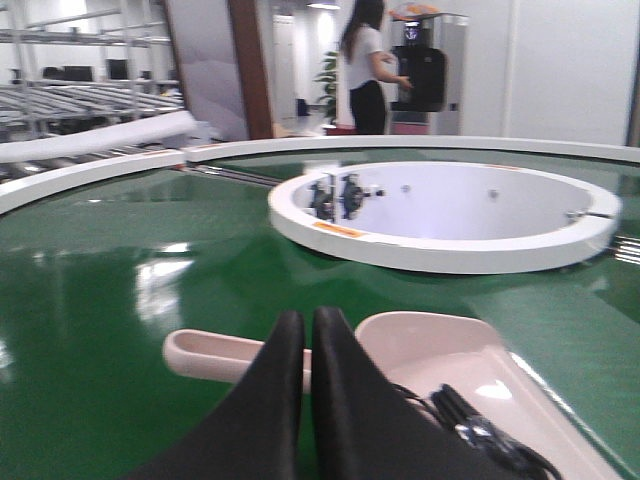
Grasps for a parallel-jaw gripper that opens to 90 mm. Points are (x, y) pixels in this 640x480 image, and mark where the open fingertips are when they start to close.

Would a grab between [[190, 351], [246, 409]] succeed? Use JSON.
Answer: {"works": true}

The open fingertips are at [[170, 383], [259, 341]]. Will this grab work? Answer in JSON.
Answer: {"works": false, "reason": "finger_hits_object"}

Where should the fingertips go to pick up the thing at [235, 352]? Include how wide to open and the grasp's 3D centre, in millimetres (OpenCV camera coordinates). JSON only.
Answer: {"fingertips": [[152, 417], [264, 348]], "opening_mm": 90, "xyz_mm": [-57, 103, 315]}

